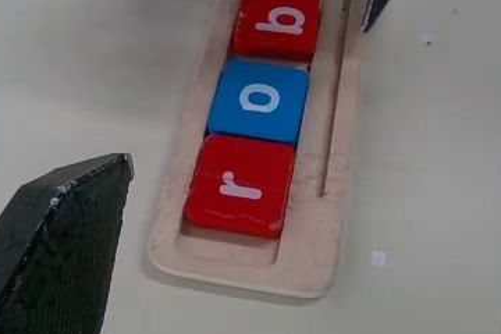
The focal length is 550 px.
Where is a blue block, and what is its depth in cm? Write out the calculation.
Pixel: (260, 96)
Edges: (216, 94), (303, 108)
Size in the image = sqrt((303 - 216)^2 + (108 - 94)^2) = 88 px
Real size: about 3.1 cm
Depth = focal length * real size / size in the image = 550 * 3.1 / 88 = 19.4 cm
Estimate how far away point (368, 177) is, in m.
0.18
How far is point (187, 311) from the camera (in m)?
0.16
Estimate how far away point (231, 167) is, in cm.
17.8
